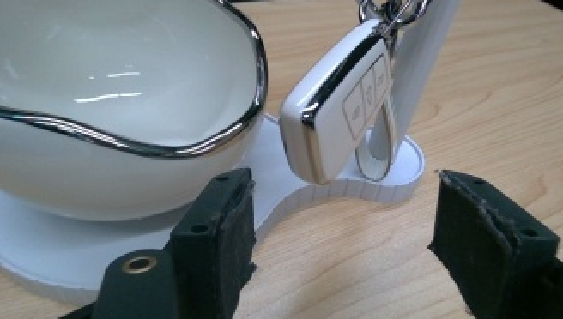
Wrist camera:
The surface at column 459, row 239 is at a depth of 3.4 inches.
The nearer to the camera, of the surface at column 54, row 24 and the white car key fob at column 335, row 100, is the white car key fob at column 335, row 100.
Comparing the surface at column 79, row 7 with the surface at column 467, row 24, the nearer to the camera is the surface at column 79, row 7.
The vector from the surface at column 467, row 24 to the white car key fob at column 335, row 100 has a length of 15.7 inches.
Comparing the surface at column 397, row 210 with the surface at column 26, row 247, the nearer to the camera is the surface at column 26, row 247.
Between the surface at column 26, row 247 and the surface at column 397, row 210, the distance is 7.6 inches.
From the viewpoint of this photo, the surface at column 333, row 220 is 8.4 inches away.
